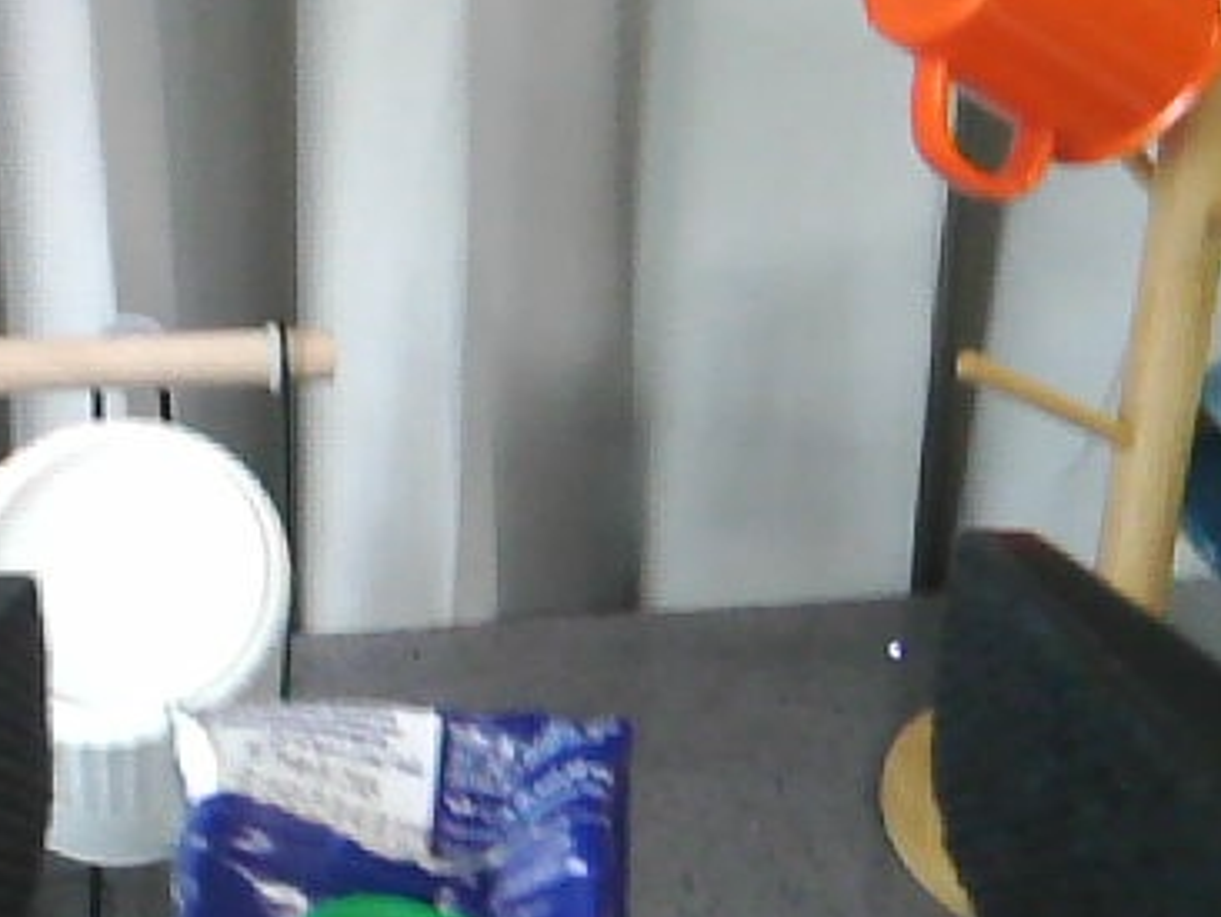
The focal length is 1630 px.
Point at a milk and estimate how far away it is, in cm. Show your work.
Pixel: (408, 908)
Edges: (181, 906), (625, 906)
Apparent size = 625 - 181 = 444 px
Physical size: about 5.6 cm
Depth = focal length * physical size / apparent size = 1630 * 5.6 / 444 = 20.6 cm
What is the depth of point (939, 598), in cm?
65.9
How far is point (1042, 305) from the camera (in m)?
0.646
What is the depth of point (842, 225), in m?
0.601
